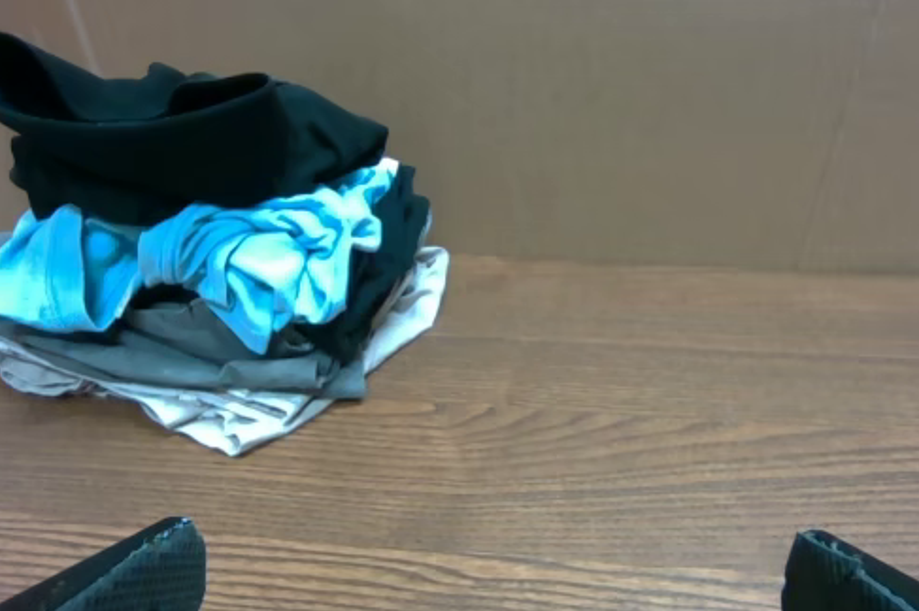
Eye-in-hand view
what move, relative to the hand itself, reaches the black garment at (x=176, y=127)
I need it in centimeters.
Answer:
left: 15.8 centimetres / up: 3.3 centimetres / forward: 24.2 centimetres
Teleop check — nudging the hand 20 centimetres forward, would it still be short of the blue shirt at (x=251, y=261)?
Answer:
yes
Which way should I jog the tool to line it up with the blue shirt at (x=251, y=261), left or right?
Answer:
left
